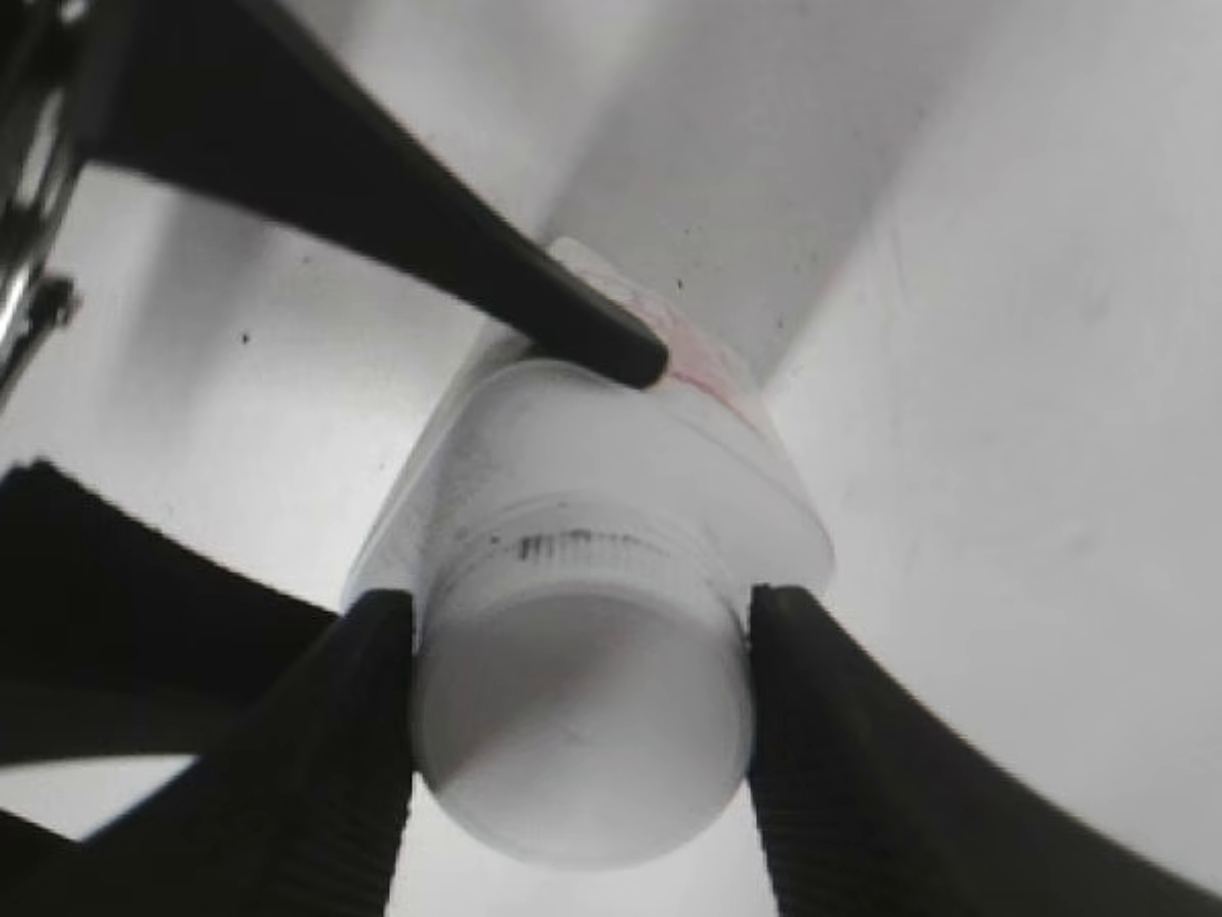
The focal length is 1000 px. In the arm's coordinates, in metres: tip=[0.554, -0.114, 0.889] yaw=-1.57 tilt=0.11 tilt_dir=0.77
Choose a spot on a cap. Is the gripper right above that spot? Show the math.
Cap: at (581, 719)
Spot straight below the gripper: (585, 665)
Gap right in the picture: about 0.001 m
Gap up in the picture: about 0.002 m
Picture right, in the arm's axes = (cos(yaw), sin(yaw)) = (cos(-1.57), sin(-1.57)) = (0.001, -1.000)
Picture up, in the arm's axes = (-sin(yaw), cos(yaw)) = (1.000, 0.001)
Move = gap right * picture right + gap up * picture up = 0.001 * (0.001, -1.000) + 0.002 * (1.000, 0.001) = (0.002, -0.001) m
Goal = tip + move = (0.554, -0.114) + (0.002, -0.001) = (0.556, -0.115) m
Distance to move = sqrt(0.002^2 + (-0.001)^2) = 0.002 m
Lined up (within 0.02 m)? 0.002 < 0.02, so yes
